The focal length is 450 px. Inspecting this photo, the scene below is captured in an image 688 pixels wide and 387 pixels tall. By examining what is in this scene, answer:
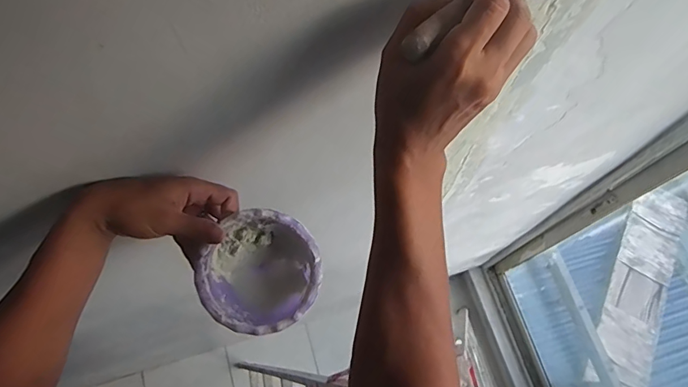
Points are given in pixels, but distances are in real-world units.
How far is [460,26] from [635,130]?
81.4 cm

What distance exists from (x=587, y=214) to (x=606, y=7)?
3.734ft

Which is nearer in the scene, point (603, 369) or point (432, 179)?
point (432, 179)

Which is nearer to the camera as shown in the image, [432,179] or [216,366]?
[432,179]

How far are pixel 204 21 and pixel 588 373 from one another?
75.33 inches

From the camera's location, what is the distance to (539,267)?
5.909 ft

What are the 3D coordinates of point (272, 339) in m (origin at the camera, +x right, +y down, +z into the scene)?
(-0.337, 0.691, 2.129)

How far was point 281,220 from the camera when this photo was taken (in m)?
0.471

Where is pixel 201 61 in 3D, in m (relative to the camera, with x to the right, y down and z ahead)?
(-0.104, -0.096, 0.329)

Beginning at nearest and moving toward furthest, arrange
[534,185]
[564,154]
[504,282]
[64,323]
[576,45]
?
[64,323] → [576,45] → [564,154] → [534,185] → [504,282]

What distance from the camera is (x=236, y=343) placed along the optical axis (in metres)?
2.141

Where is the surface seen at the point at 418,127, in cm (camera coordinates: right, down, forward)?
(5.3, -4.8, 32.3)

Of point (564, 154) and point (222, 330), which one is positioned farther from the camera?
point (222, 330)

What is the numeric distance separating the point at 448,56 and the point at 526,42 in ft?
0.210

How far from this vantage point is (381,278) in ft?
1.142

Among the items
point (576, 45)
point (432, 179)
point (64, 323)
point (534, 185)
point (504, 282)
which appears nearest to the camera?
point (432, 179)

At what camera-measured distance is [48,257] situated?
16.47 inches

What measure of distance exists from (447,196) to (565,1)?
501 millimetres

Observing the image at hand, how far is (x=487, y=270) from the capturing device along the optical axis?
2148mm

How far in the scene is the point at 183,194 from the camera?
449 millimetres

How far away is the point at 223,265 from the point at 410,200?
259mm

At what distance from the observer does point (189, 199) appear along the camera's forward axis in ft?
1.504

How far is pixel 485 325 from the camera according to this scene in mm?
2164
